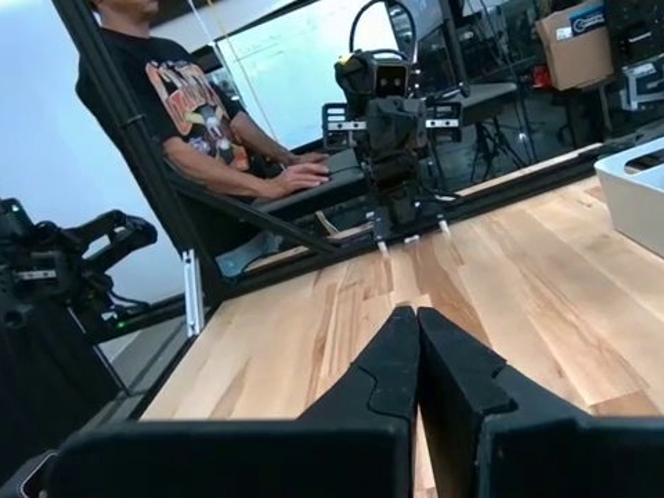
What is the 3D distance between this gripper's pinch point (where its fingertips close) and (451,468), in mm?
40

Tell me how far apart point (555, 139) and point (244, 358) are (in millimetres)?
3477

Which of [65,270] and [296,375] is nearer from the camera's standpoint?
[296,375]

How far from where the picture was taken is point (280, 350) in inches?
22.06

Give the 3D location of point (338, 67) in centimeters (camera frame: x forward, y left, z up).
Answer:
(62.3, -1.0, 25.3)

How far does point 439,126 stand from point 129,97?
48.9 centimetres

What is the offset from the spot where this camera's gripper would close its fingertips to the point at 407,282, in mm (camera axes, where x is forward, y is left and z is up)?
(492, -81, -27)

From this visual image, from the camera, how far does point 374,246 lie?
76.8cm

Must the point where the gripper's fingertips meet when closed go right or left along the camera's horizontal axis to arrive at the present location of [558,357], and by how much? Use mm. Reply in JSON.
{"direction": "right", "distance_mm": 164}

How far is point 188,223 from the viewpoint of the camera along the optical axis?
2.582 ft

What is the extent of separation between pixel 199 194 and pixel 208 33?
10.203 ft

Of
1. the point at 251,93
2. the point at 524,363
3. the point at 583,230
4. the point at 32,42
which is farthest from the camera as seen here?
the point at 251,93

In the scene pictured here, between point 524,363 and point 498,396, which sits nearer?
point 498,396

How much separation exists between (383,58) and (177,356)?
506mm

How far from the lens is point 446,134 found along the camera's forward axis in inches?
23.09

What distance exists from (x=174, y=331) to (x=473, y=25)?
3334mm

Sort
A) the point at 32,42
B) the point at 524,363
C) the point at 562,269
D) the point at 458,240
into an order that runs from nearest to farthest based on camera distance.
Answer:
the point at 524,363 → the point at 562,269 → the point at 458,240 → the point at 32,42

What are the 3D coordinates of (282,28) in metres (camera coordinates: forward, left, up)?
(3.160, 0.336, 1.543)

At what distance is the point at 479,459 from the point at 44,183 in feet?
10.169

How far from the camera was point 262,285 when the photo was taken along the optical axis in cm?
81.5

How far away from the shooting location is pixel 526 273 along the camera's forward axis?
495mm

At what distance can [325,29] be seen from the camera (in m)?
3.115

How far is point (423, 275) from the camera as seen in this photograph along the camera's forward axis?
23.53 inches

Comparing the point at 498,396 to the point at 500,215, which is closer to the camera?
the point at 498,396

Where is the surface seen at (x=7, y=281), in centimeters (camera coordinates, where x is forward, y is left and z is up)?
(67.8, 45.7, -4.6)

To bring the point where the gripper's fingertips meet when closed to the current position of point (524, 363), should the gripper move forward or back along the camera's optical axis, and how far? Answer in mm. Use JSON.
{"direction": "forward", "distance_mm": 251}

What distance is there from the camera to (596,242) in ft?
1.615
